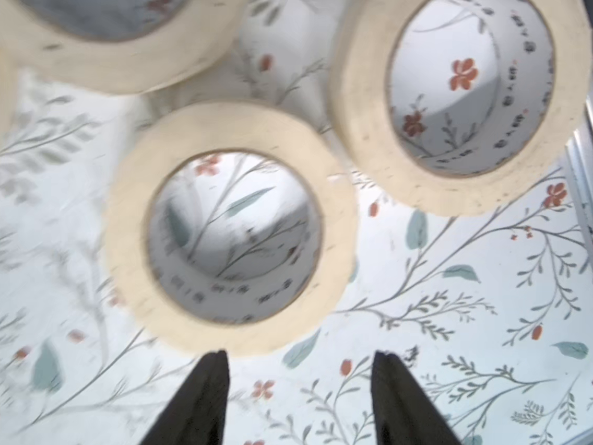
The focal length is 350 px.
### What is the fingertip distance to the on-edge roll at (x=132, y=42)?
5.0 in

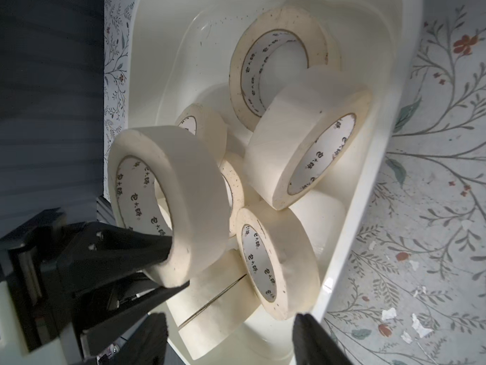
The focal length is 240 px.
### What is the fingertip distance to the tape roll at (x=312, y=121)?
4.8 in

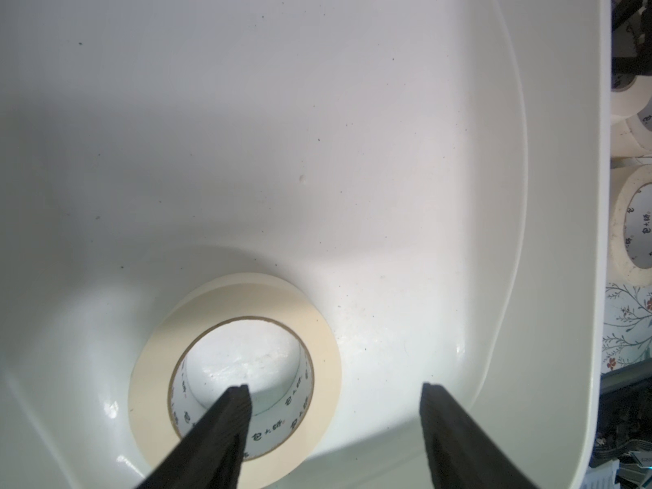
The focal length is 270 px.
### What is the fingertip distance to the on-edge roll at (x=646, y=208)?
15.7 in

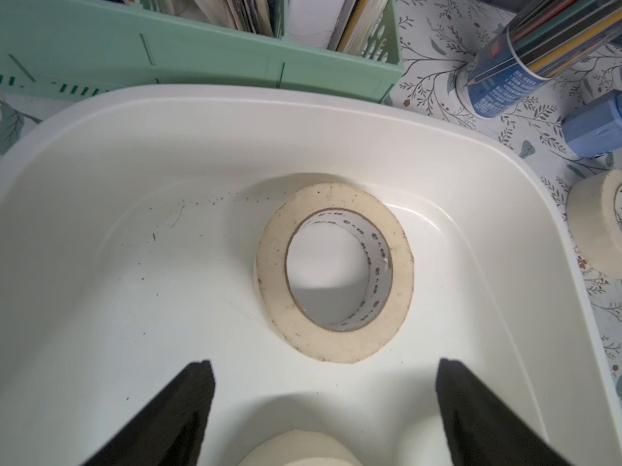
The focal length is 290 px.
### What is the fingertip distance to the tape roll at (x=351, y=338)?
4.0 in

